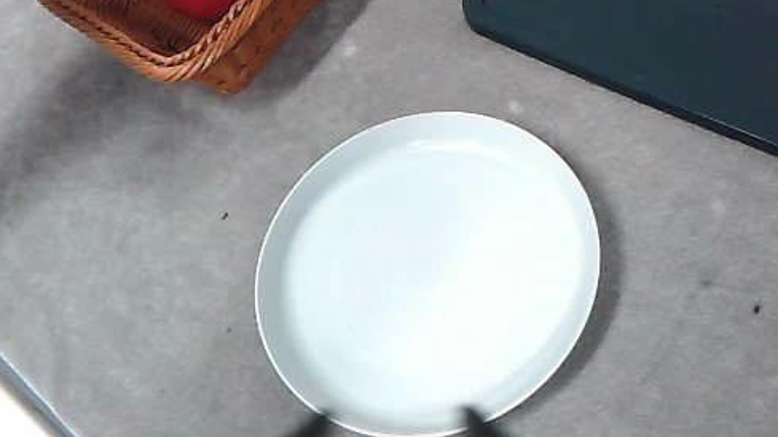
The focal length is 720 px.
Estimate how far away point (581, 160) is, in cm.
39.0
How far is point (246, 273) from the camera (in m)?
0.426
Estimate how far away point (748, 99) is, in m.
0.370
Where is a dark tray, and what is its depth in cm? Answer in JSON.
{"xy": [726, 3], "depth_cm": 39.8}
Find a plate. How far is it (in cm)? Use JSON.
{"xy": [429, 267], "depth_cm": 38.8}
